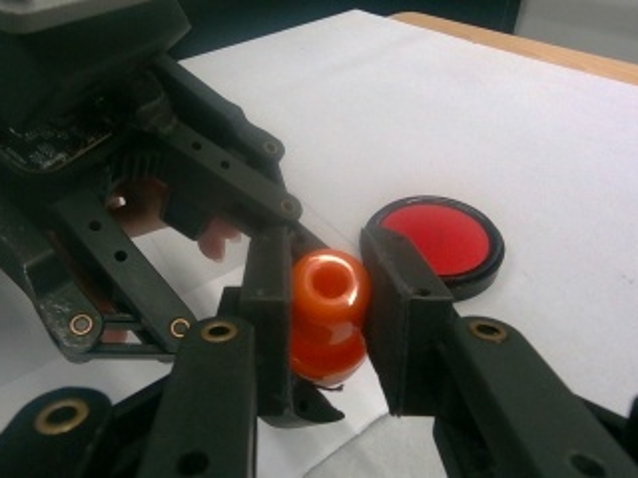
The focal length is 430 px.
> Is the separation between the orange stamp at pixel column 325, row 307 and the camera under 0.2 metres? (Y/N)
Y.
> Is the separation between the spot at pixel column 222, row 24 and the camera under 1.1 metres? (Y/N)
Y.
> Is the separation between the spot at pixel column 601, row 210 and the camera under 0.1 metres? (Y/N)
N.
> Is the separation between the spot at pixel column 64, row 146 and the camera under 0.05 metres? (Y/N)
N.
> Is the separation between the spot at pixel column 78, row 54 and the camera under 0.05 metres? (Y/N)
N.
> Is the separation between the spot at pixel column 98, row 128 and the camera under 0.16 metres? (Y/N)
Y.
